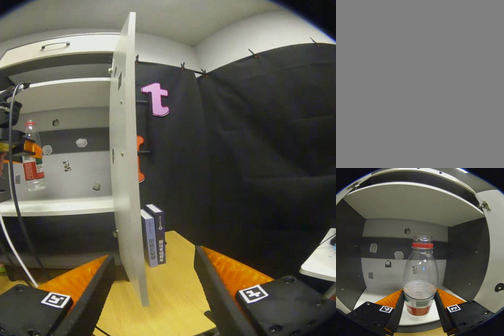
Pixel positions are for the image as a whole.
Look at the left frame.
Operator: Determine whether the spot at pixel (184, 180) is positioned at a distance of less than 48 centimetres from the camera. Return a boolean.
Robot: false
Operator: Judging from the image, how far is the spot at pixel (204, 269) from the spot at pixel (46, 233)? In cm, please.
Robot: approximately 90.5 centimetres
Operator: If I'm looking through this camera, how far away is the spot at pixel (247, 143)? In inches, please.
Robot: approximately 39.1 inches
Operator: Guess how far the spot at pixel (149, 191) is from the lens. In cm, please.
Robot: approximately 101.6 centimetres
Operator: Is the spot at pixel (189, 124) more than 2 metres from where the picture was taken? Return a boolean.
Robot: false
